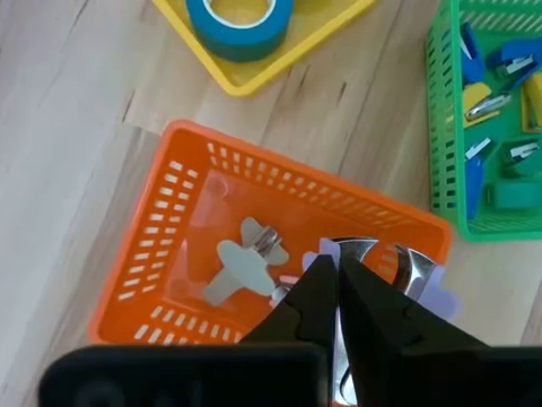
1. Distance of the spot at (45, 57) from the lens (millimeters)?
Somewhere near 232 mm.
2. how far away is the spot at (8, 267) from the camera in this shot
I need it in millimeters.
Its depth is about 228 mm.
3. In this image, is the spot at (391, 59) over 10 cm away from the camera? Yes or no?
yes
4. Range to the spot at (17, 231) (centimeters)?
The camera is 22.9 cm from the spot at (17, 231).
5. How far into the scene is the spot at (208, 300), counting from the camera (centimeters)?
21.3 cm or so.
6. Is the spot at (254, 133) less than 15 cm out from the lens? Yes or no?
no
